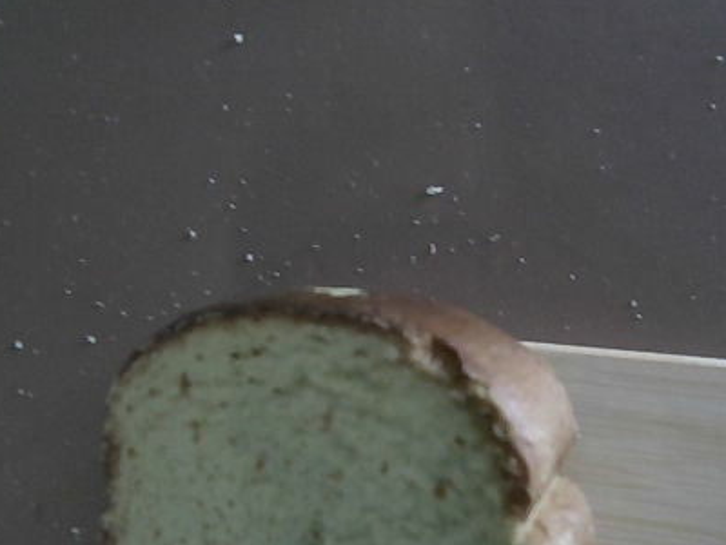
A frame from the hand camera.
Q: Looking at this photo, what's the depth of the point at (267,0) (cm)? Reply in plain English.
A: 27.0 centimetres, roughly.
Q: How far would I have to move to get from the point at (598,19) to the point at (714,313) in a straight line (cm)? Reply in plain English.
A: 8.8 centimetres or so.
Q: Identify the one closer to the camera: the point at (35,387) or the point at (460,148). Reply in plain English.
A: Looks like the point at (460,148).
